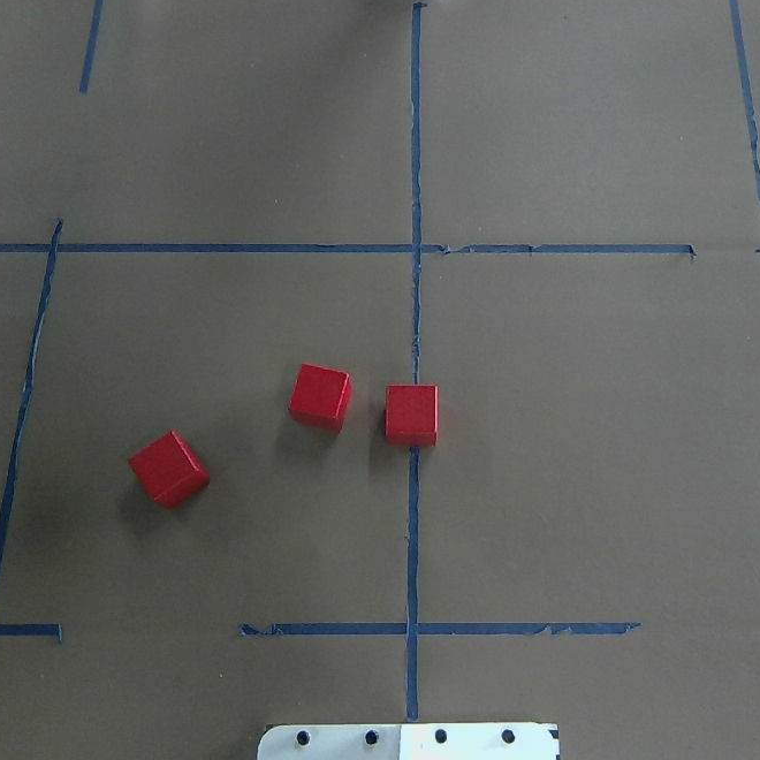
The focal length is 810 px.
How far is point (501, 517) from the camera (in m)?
0.793
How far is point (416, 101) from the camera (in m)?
0.971
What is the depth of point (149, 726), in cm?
72.6
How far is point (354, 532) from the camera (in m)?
0.787
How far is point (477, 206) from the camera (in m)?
0.919
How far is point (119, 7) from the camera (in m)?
1.002
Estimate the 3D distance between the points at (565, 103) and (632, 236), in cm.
19.4
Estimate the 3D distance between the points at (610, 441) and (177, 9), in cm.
75.1
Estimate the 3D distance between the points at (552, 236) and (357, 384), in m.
0.273
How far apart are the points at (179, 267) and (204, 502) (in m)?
0.263
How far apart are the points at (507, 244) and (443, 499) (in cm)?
29.3
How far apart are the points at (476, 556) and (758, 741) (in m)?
0.298
